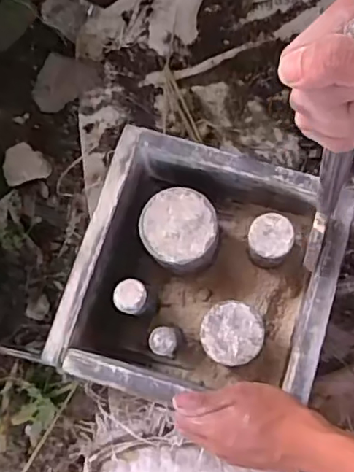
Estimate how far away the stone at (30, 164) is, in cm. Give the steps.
Edges: (3, 174), (49, 162)
Actual size ≈ 5.7 cm
Size in pixels = √((49 − 3)² + (174 − 162)²) = 48 px
Focal length ≈ 560 px
Distance = focal length × actual size ÷ size in pixels = 560 × 5.7 ÷ 48 = 66.5 cm
